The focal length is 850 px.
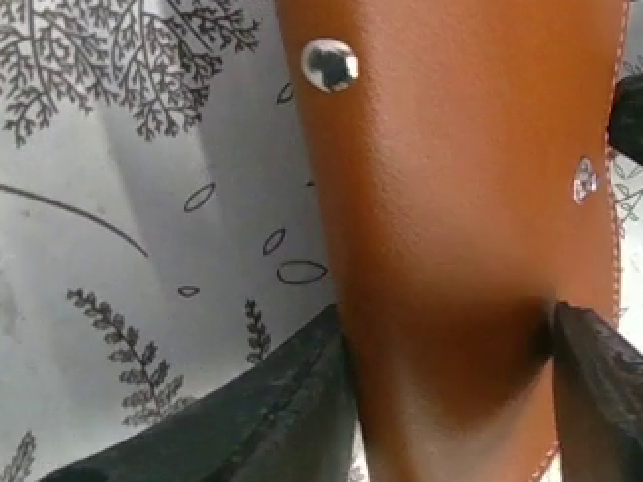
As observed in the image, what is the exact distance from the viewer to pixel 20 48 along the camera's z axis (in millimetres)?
116

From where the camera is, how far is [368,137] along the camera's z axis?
4.29 inches

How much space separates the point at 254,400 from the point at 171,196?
1.69 inches

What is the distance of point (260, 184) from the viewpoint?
13.9 cm

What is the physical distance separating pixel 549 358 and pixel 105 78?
0.273 feet

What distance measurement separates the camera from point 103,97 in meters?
0.12

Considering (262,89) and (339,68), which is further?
(262,89)

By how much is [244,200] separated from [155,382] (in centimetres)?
3.1

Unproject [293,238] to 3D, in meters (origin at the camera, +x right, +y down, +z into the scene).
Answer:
(-0.004, -0.001, 0.145)

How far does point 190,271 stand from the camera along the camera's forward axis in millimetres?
137

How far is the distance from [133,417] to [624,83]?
0.11 meters

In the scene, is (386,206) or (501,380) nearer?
(386,206)

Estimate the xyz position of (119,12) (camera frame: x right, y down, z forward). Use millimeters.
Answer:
(-27, -31, 121)

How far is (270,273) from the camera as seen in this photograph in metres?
0.14

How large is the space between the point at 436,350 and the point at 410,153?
3.3cm

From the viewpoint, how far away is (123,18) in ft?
0.40

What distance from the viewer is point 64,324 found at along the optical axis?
128 millimetres

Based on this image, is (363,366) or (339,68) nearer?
(339,68)

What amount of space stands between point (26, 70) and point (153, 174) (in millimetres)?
22

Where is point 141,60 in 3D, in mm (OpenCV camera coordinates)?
(-24, -25, 124)

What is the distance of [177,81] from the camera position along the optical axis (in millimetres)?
127
